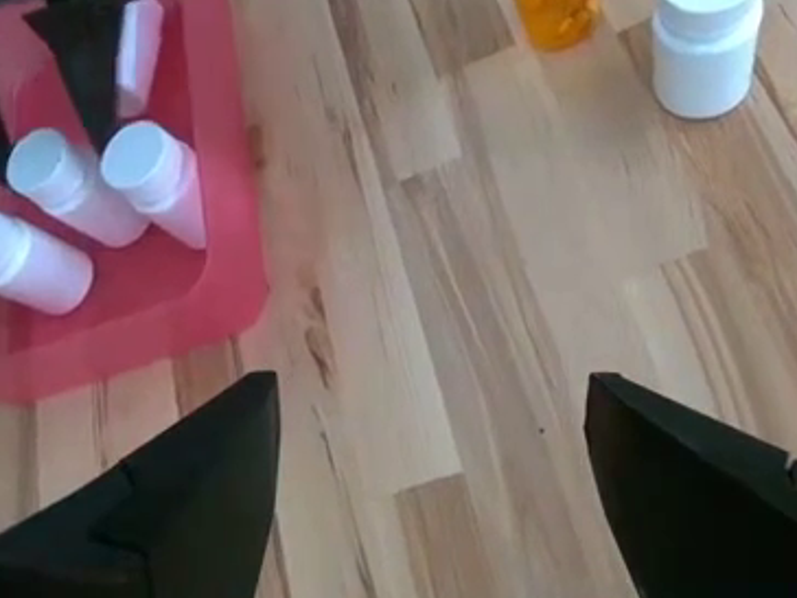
My camera shows the white bottle at (706, 25); should I move up or down in this frame to point straight at it?

up

How much do the fingers need to go left or right to get in line with the white bottle at (706, 25) in centimeters?

11 cm to the right

Tool tip moves 11 cm along its heading. Still short of the white bottle at (706, 25) afterwards? Yes or no?

yes

